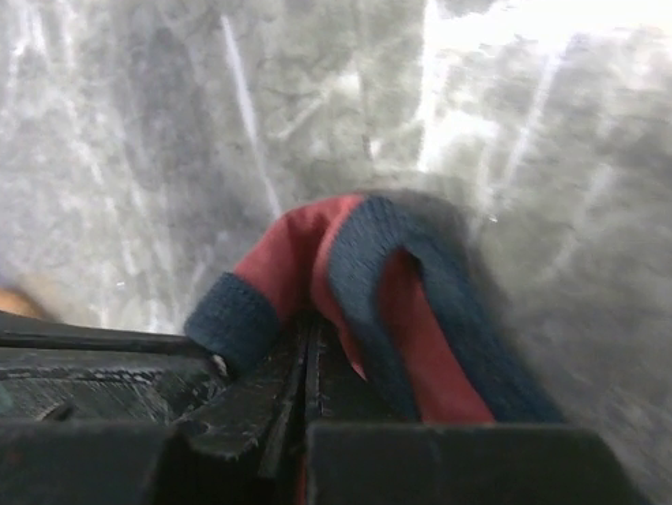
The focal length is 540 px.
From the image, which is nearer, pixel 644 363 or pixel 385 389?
pixel 644 363

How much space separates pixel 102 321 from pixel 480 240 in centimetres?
27.5

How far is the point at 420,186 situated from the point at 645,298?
46mm

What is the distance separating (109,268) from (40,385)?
172 mm

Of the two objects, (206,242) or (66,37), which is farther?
(66,37)

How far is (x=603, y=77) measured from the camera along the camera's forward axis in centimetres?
8.0

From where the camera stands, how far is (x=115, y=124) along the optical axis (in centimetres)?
20.7

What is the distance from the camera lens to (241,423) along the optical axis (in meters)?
0.075

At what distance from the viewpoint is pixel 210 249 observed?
0.187 metres

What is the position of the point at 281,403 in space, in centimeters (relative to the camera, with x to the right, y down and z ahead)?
(-0.9, 2.4, 8.5)

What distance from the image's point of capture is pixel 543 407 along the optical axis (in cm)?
10.6

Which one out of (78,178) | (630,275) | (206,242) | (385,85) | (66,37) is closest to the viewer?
(630,275)

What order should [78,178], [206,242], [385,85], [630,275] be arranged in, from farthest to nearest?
1. [78,178]
2. [206,242]
3. [385,85]
4. [630,275]

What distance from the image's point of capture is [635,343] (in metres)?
0.090

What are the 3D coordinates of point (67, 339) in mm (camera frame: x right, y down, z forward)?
(-61, 20, 121)

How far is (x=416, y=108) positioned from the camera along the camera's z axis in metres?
0.105

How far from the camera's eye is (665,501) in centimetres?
9.7

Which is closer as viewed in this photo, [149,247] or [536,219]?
[536,219]

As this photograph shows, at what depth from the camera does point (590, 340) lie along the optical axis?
0.315 feet

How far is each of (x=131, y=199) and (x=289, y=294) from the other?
0.409 feet

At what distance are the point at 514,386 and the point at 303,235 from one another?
58 millimetres

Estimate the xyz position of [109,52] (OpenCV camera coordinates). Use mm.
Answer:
(-80, -71, 188)

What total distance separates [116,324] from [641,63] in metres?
0.288
